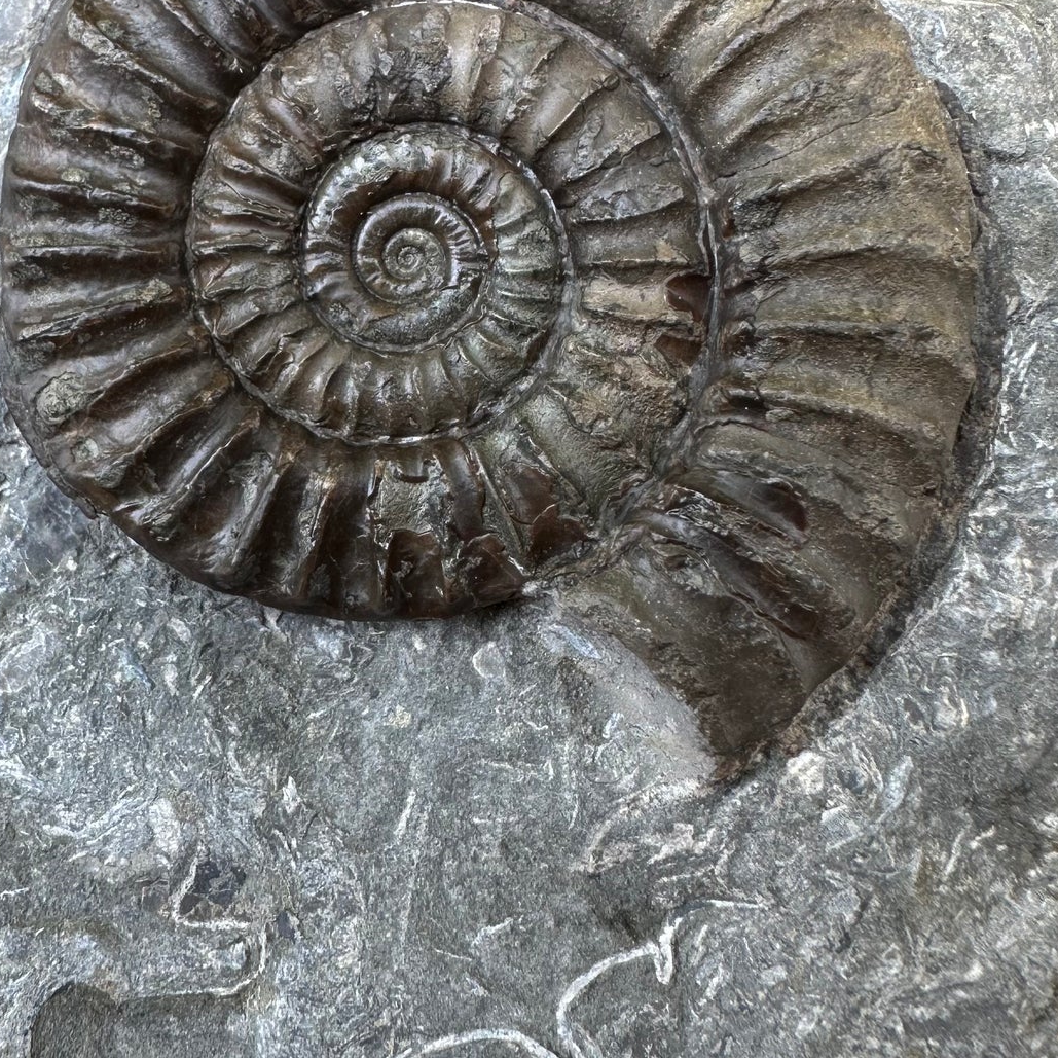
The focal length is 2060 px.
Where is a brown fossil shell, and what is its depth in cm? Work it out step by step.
Position in the image: (489, 230)
Opposite edges: (22, 126), (965, 341)
Span in the image = sqrt((965 - 22)**2 + (341 - 126)**2) = 967 px
True span ~ 5.8 cm
Distance = focal length * true span / span in the image = 2060 * 5.8 / 967 = 12.4 cm
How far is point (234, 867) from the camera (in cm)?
13.5
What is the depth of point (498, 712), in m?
0.14
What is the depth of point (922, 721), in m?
0.13
